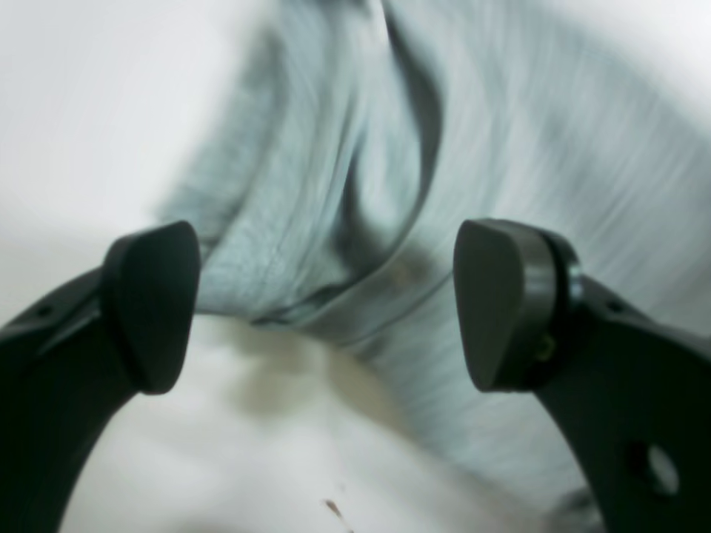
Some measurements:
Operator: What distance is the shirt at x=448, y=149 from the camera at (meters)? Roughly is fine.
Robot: 0.20
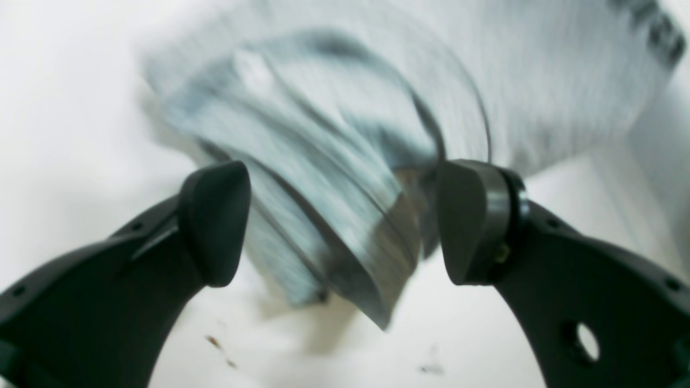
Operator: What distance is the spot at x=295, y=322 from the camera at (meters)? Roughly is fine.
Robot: 0.18
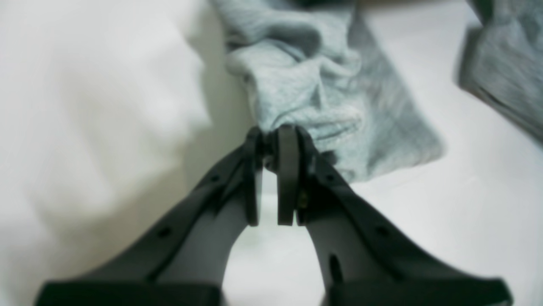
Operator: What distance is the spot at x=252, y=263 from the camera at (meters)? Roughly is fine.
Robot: 0.15
